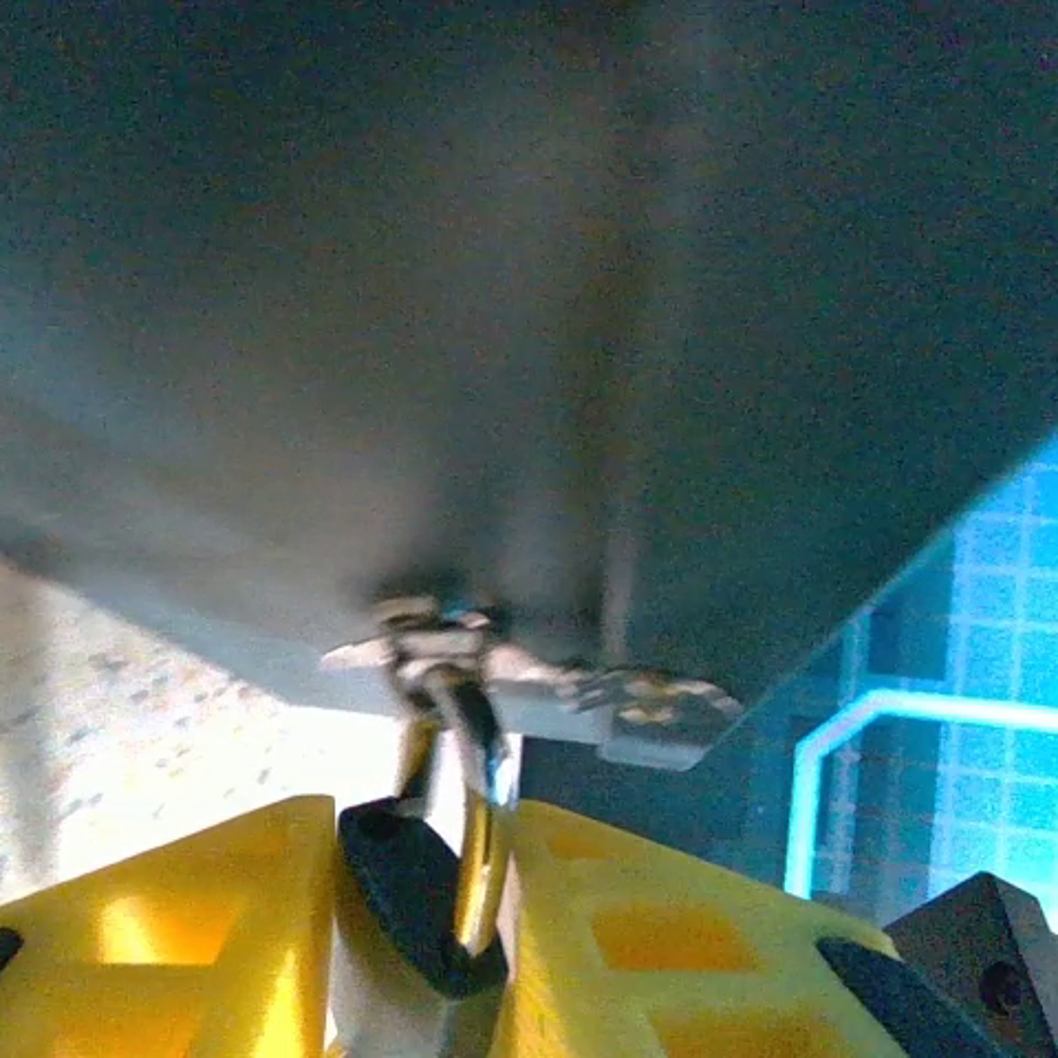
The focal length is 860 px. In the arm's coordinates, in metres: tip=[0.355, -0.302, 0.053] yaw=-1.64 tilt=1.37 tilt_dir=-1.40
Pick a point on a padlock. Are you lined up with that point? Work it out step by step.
Padlock: at (406, 893)
Going straight down, the gripper lands at: (413, 842)
Offset right in the image ≈ -0.006 m
Offset up in the image ≈ -0.002 m
Image right, in the arm's axes = (cos(yaw), sin(yaw)) = (cos(-1.64), sin(-1.64)) = (-0.069, -0.998)
Image up, in the arm's axes = (-sin(yaw), cos(yaw)) = (0.998, -0.069)
Move = offset right × image right + offset up × image up = -0.006 × (-0.069, -0.998) + (-0.002) × (0.998, -0.069) = (-0.002, 0.006) m
Goal = tip + move = (0.355, -0.302) + (-0.002, 0.006) = (0.353, -0.296) m
Length of the move = √((-0.002)² + 0.006²) = 0.006 m
Lined up (within 0.02 m)? 0.006 < 0.02, so yes
